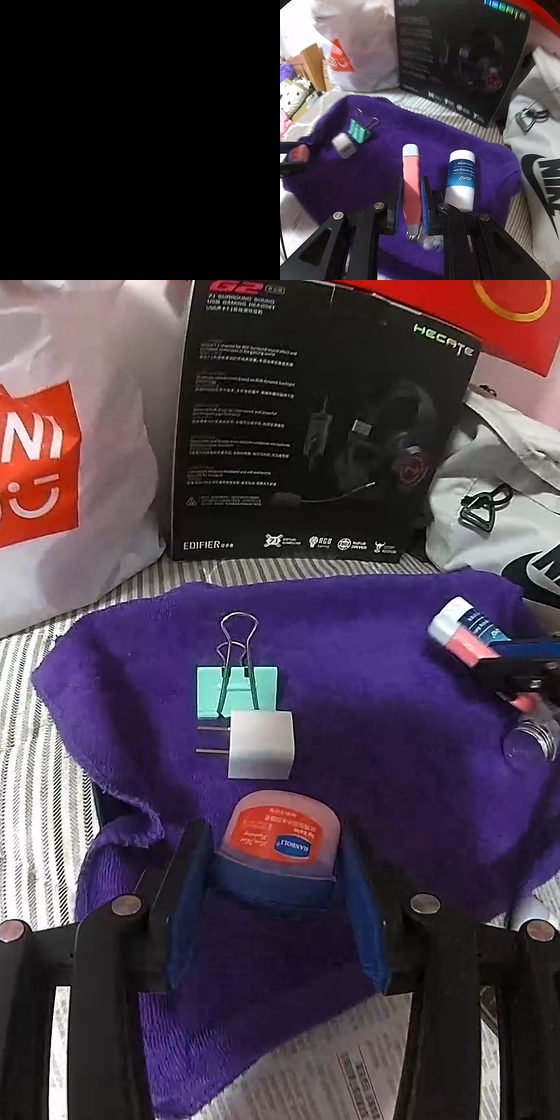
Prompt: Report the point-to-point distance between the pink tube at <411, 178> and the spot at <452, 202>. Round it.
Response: 2in

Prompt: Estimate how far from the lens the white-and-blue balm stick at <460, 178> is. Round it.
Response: 6in

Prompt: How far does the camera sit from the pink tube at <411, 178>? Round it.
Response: 5in

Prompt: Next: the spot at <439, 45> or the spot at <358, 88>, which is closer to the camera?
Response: The spot at <439, 45>

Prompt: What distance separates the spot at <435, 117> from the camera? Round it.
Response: 10in

